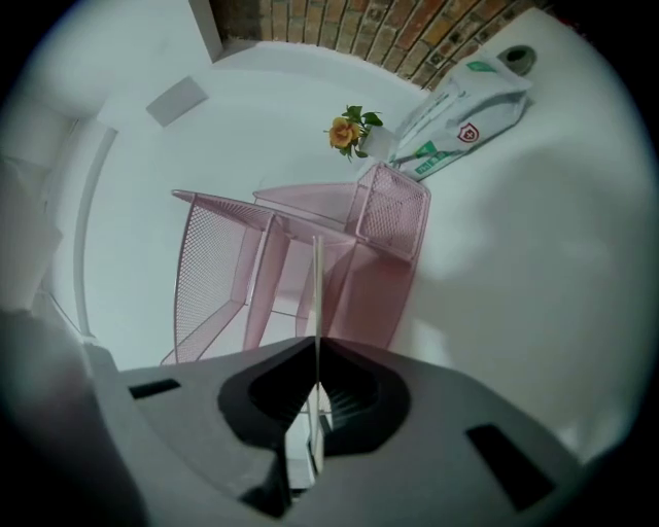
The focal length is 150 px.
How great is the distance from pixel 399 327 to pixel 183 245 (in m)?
0.24

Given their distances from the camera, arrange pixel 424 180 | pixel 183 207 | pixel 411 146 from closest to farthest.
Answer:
pixel 411 146
pixel 424 180
pixel 183 207

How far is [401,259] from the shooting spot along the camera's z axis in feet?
0.54

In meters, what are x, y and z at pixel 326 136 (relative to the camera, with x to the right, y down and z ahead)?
(0.008, -0.452, 0.460)

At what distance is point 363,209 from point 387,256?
57mm

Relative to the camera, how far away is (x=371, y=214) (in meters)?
0.15

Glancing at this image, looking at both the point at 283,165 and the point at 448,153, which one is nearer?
the point at 448,153

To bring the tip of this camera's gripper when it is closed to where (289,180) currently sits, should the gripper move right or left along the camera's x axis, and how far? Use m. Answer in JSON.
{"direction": "left", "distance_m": 0.106}

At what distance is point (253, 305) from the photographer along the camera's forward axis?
14.0cm

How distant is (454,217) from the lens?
0.12 meters

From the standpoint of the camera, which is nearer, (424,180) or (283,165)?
(424,180)

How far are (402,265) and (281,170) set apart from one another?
477mm

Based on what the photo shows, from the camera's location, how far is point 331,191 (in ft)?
0.80

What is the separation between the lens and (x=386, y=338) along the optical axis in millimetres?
171

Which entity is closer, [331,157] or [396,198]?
[396,198]

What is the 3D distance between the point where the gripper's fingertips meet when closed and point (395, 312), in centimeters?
11.0

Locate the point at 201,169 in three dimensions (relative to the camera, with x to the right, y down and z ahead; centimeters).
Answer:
(-42.7, -32.8, 40.4)

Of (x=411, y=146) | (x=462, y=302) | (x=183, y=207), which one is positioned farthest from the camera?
(x=183, y=207)

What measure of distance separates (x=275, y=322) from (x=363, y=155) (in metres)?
0.54

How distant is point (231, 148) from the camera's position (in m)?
0.41

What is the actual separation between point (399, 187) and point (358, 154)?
189 mm

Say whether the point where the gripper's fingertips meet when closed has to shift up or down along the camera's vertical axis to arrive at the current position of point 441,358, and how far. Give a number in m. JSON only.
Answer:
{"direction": "down", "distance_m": 0.030}

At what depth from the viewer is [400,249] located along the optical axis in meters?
0.16

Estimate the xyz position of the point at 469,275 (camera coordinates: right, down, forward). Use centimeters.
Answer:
(12.1, 1.0, 10.2)

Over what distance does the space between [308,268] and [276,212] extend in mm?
335

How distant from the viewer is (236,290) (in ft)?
1.39

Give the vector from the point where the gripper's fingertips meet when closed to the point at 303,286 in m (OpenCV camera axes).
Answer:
(-0.058, 0.016, 0.359)
